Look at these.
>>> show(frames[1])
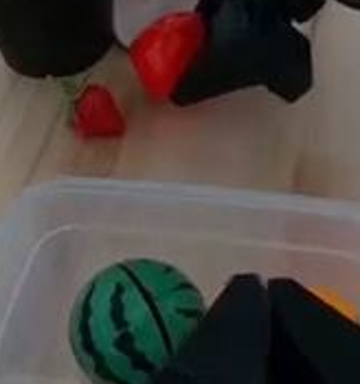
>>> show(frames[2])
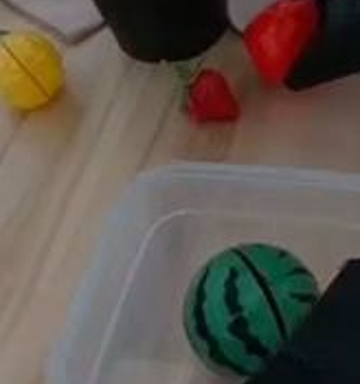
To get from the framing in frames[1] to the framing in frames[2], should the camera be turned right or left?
left
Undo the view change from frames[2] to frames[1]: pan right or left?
left
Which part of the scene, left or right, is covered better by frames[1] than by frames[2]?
right
